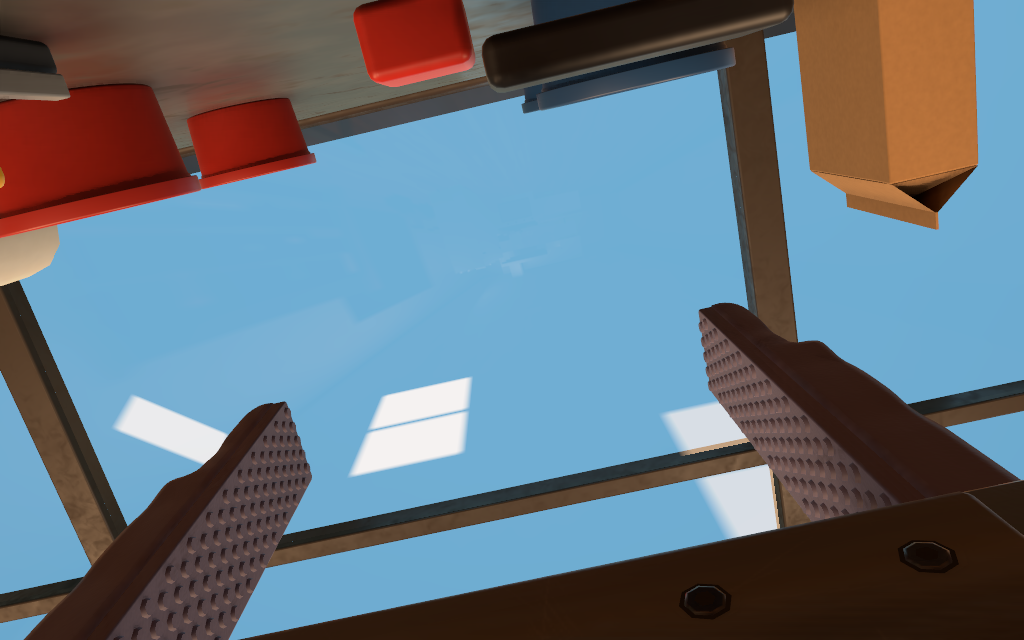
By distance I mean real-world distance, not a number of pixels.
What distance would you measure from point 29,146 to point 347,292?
3.427 ft

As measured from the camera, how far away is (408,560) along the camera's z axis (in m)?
1.54

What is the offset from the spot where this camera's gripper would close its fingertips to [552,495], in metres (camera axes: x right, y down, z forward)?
(0.084, 0.331, 1.189)

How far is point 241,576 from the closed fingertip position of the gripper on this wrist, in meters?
0.07

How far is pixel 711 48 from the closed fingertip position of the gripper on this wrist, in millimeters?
231

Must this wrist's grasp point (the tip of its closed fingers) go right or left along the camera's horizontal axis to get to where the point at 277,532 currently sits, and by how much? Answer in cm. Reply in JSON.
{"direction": "left", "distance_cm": 5.1}

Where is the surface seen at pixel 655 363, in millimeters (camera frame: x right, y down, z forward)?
(297, 90, 1421)

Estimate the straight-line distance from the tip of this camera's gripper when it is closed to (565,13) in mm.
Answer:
221

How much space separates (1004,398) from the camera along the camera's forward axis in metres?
1.33

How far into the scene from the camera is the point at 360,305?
1.38 metres

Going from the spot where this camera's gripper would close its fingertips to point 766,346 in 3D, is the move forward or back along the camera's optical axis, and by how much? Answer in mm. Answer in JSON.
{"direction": "back", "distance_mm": 41}

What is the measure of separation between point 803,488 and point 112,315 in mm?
1511

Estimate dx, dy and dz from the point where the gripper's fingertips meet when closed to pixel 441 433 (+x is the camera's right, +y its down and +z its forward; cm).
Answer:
(-14.6, 22.0, 127.3)

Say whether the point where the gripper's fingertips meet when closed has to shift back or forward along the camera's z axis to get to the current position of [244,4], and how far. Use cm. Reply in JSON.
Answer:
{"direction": "forward", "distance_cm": 6.6}

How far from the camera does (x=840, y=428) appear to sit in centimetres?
10.8

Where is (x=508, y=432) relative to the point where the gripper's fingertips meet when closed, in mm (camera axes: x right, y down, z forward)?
(-4, 219, 1275)

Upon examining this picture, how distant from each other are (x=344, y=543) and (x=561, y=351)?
23.21 inches

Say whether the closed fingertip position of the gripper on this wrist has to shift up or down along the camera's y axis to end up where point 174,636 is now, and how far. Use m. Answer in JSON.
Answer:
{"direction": "down", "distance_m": 0.033}

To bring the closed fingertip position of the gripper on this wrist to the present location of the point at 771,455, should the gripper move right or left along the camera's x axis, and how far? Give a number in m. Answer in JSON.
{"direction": "right", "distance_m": 0.057}

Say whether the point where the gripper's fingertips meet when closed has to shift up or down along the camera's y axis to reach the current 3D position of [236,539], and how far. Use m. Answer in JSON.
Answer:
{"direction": "down", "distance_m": 0.025}
